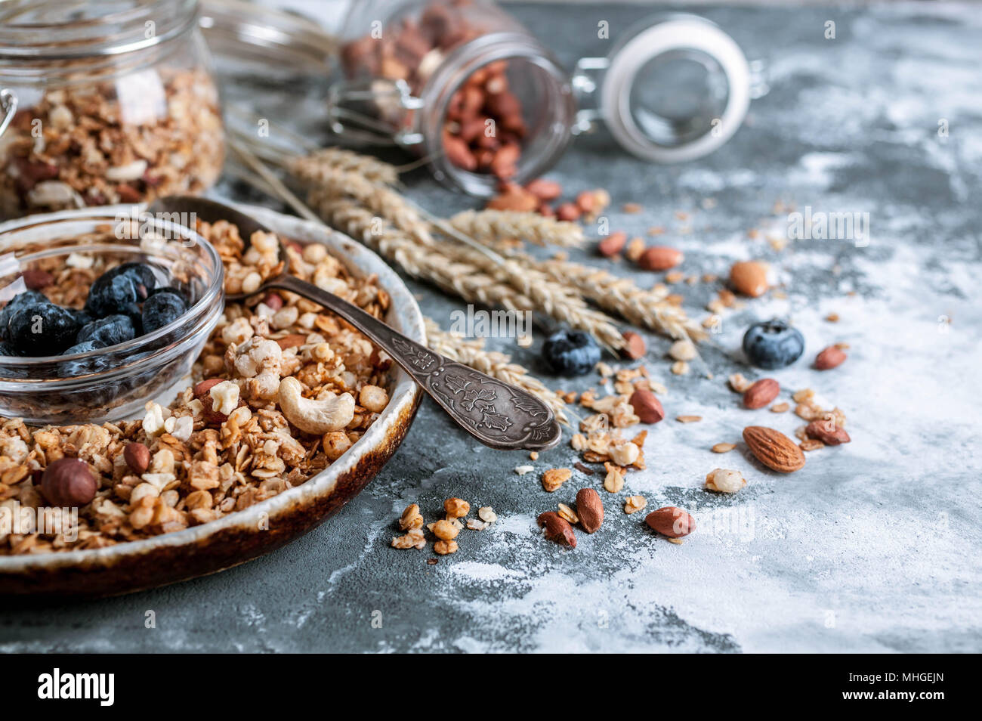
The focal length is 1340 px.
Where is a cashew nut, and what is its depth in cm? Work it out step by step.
Pixel: (314, 409)
Opposite edges: (280, 399), (350, 419)
Apparent size = sqrt((350 - 280)^2 + (419 - 399)^2) = 73 px
Real size ≈ 2.3 cm
Distance = focal length * real size / apparent size = 1340 * 2.3 / 73 = 42.2 cm
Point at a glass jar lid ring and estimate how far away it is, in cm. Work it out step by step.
Pixel: (656, 48)
Opposite edges: (611, 128), (736, 44)
Apparent size = sqrt((736 - 611)^2 + (128 - 44)^2) = 151 px
Real size ≈ 6.7 cm
Distance = focal length * real size / apparent size = 1340 * 6.7 / 151 = 59.5 cm
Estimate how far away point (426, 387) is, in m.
0.419
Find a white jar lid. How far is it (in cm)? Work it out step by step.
Pixel: (676, 105)
Opposite edges: (612, 134), (736, 44)
Apparent size = sqrt((736 - 612)^2 + (134 - 44)^2) = 153 px
Real size ≈ 6.9 cm
Distance = focal length * real size / apparent size = 1340 * 6.9 / 153 = 60.4 cm
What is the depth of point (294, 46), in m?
0.648
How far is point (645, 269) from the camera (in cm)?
53.7
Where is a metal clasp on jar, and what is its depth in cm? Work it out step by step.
Pixel: (374, 112)
Opposite edges: (327, 103), (412, 119)
Apparent size = sqrt((412 - 327)^2 + (119 - 103)^2) = 86 px
Real size ≈ 3.8 cm
Distance = focal length * real size / apparent size = 1340 * 3.8 / 86 = 59.2 cm
